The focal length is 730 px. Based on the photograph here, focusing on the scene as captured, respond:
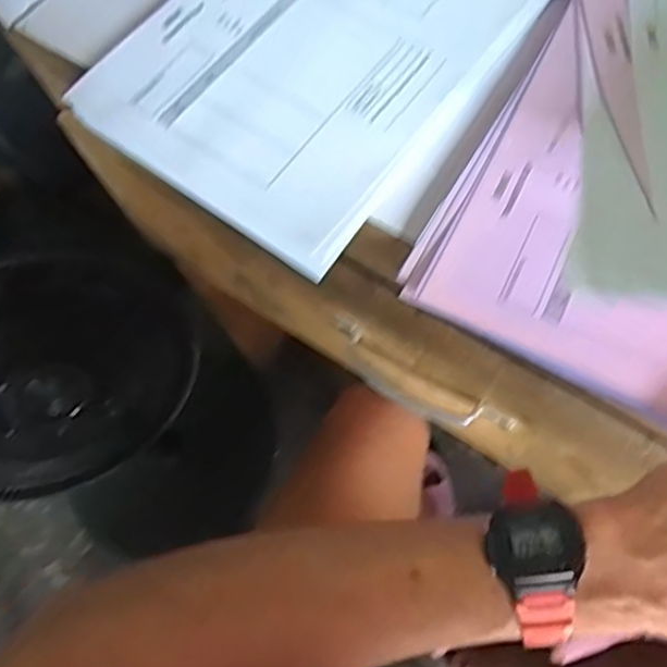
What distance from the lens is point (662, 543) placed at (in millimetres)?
318

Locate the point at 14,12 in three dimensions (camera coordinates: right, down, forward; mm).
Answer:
(-235, -239, 556)

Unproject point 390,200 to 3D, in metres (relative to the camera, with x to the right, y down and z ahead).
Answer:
(0.037, -0.085, 0.459)

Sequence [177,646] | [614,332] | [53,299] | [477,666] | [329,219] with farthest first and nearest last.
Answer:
1. [477,666]
2. [53,299]
3. [329,219]
4. [614,332]
5. [177,646]

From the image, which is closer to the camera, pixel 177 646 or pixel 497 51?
pixel 177 646

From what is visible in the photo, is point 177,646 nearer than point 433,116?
Yes

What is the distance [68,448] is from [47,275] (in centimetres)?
21.0

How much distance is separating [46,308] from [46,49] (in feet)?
0.868

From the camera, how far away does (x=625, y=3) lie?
0.464 meters

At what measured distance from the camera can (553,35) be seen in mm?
470

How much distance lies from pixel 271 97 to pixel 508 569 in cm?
32.9

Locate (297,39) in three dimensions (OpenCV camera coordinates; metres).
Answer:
(-0.024, -0.203, 0.498)

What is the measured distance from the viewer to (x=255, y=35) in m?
0.506

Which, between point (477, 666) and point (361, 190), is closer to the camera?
point (361, 190)

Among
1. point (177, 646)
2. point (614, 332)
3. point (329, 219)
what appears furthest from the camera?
point (329, 219)

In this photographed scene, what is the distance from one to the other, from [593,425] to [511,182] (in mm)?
174

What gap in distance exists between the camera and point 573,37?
18.30 inches

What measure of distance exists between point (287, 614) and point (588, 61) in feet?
1.222

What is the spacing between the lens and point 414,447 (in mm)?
699

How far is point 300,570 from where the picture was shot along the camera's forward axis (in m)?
0.313

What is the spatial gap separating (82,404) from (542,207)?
568 millimetres

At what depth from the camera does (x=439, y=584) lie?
0.323 metres

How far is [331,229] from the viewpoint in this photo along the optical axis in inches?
17.14
